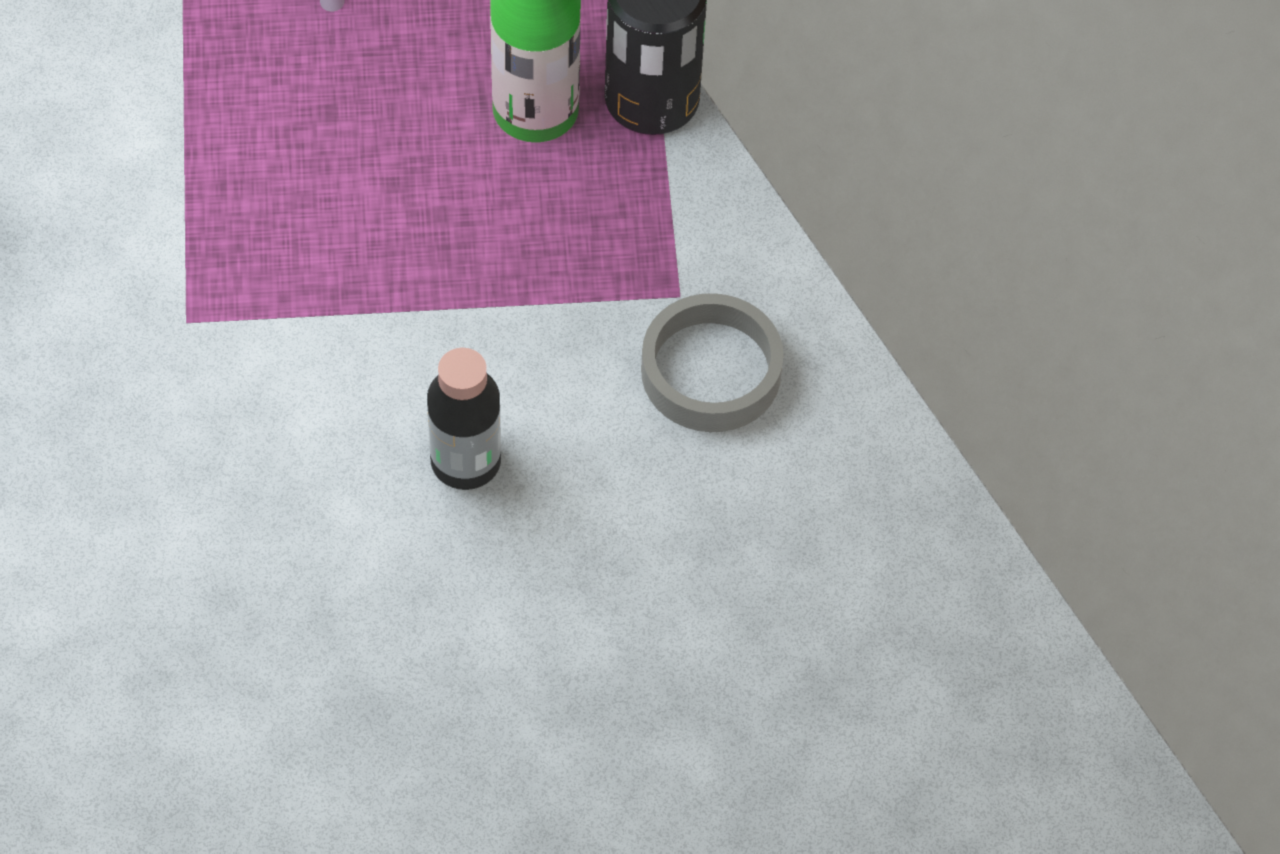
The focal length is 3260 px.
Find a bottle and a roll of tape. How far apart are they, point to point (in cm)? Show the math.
Bottle: pixel (464, 421), depth: about 202.5 cm
Roll of tape: pixel (714, 314), depth: about 215.5 cm
Difference across the image: about 17.4 cm
Depth difference = 215.5 - 202.5 = 13.0 cm
Total distance = sqrt(difference across the image^2 + depth difference^2) = sqrt(17.4^2 + 13.0^2) = 21.7 cm
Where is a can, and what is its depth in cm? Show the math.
Location: (654, 63)
Edge pixels: (605, 65), (701, 68)
Apparent size = sqrt((701 - 605)^2 + (68 - 65)^2) = 96 px
Physical size: about 6.5 cm
Distance = focal length * physical size / apparent size = 3260 * 6.5 / 96 = 220.7 cm
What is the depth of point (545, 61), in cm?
215.8
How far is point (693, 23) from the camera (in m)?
2.147
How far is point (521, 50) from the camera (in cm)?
214.9
